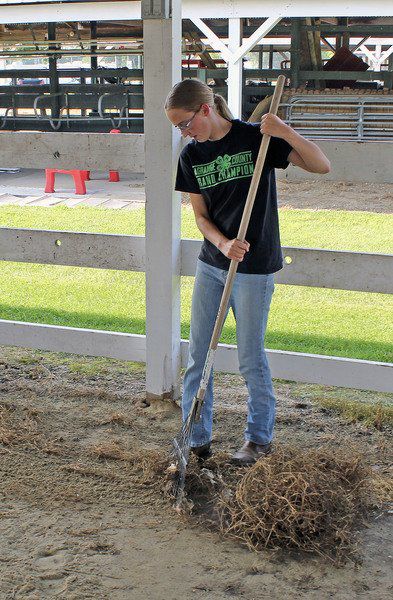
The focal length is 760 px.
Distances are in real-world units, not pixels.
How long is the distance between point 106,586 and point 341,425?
5.84 ft

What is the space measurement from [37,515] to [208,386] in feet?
3.13

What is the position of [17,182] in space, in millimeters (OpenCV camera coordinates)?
(-2963, -1945, 12570)

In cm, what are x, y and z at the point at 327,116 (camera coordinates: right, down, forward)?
(201, -282, 1166)

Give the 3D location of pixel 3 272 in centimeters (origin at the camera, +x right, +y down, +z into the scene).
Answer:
(-190, -27, 748)

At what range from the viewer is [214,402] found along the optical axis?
4.38 meters

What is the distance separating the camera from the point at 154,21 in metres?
3.89

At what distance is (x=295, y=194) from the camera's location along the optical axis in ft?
37.5

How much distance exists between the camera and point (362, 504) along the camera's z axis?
10.4ft

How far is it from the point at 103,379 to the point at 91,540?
185cm

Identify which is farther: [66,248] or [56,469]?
[66,248]

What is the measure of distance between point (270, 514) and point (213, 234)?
3.85ft

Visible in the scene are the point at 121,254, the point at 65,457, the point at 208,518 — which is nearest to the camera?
the point at 208,518

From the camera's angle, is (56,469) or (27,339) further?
(27,339)

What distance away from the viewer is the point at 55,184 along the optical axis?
1234 centimetres

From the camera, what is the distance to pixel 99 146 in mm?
4234

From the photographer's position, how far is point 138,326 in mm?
5797

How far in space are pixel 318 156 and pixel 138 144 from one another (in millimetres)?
1379

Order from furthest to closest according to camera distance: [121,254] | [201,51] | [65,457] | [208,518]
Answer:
[201,51]
[121,254]
[65,457]
[208,518]

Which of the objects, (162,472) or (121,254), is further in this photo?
(121,254)

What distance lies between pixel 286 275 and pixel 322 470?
1.14 metres

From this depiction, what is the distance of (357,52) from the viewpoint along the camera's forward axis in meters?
27.6

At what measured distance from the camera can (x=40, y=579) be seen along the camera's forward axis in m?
2.71
